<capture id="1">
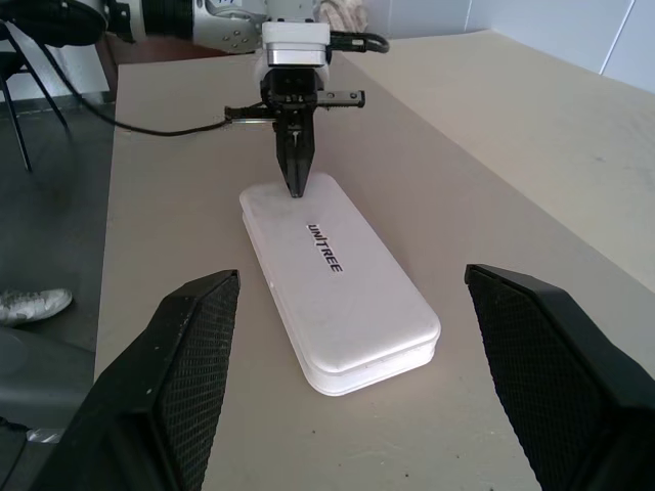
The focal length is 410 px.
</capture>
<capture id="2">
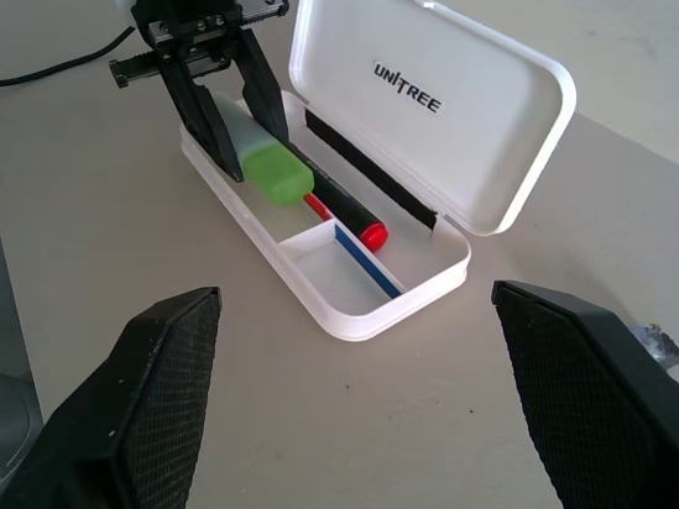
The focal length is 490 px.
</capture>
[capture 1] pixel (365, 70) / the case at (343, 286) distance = 0.49 m.
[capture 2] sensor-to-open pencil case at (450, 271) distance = 0.24 m.
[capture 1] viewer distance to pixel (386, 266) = 0.29 m.
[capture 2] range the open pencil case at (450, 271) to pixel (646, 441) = 0.18 m.
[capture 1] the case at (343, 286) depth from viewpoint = 0.27 m.
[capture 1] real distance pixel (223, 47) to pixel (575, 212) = 0.36 m.
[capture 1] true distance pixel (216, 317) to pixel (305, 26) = 0.26 m.
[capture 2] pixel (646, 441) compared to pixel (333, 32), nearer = Pixel (646, 441).
